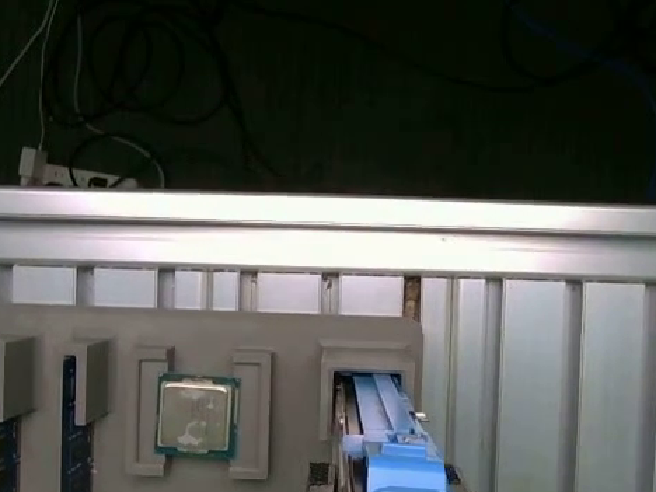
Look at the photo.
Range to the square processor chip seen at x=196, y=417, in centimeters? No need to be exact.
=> 25
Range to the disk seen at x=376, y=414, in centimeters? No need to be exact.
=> 17
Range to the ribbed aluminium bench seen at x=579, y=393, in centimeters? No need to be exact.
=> 27
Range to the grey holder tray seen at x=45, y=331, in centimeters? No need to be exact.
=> 26
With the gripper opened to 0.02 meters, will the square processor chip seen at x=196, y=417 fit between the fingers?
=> no
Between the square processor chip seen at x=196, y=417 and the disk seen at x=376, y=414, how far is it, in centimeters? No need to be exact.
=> 11
